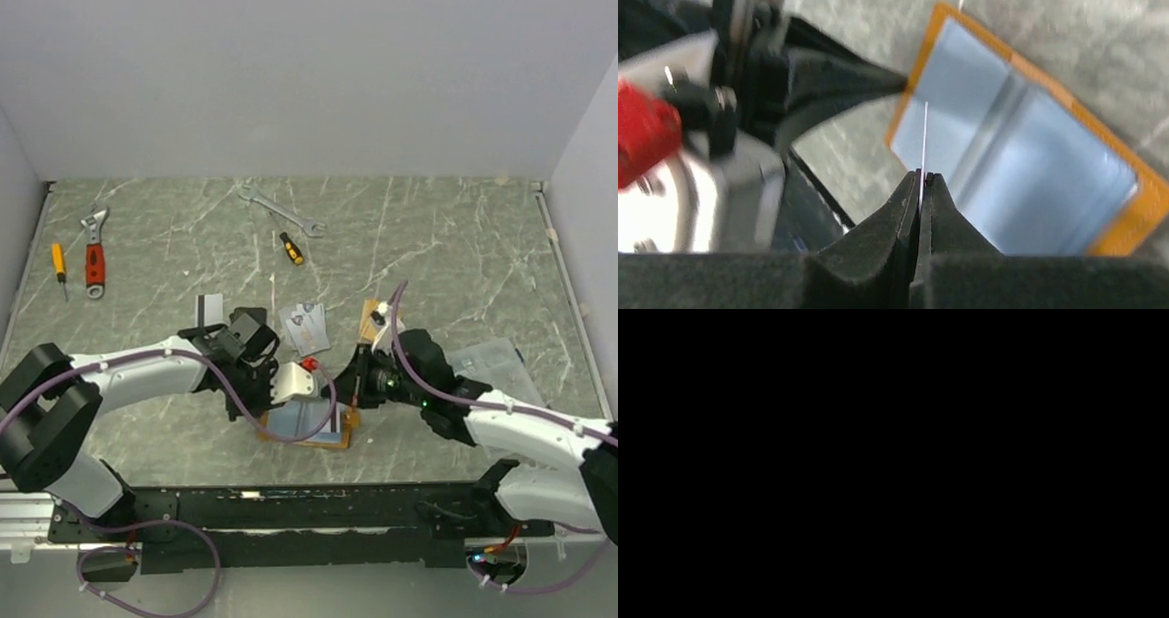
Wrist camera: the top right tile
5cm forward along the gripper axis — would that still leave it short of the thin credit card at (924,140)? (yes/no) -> Yes.
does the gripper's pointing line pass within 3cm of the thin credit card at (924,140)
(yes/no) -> No.
